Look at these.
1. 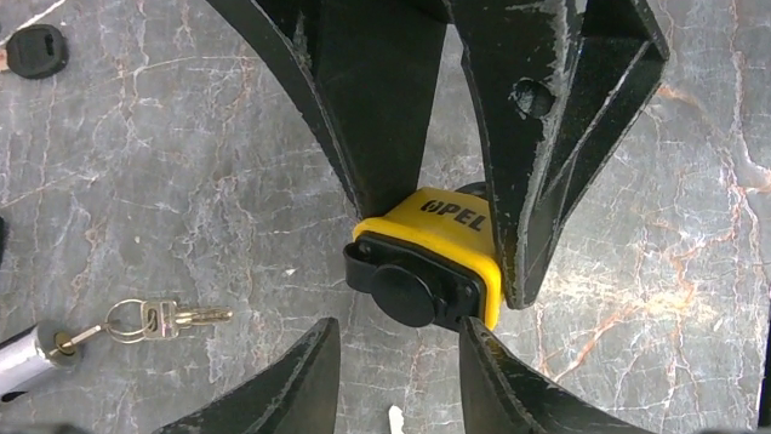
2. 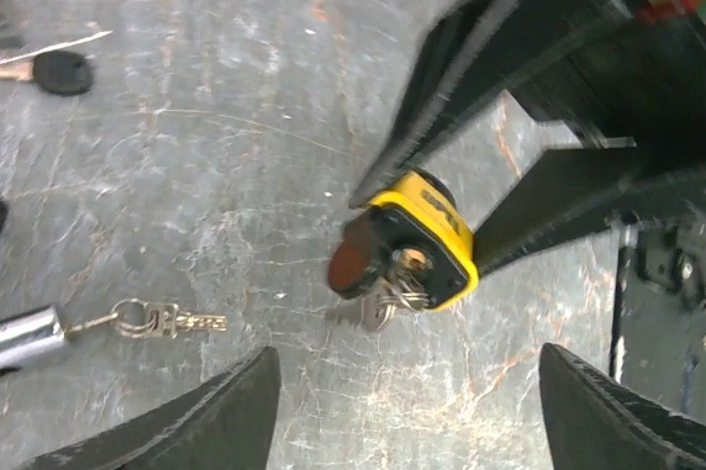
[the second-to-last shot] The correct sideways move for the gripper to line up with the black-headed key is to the left.
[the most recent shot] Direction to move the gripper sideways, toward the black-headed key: left.
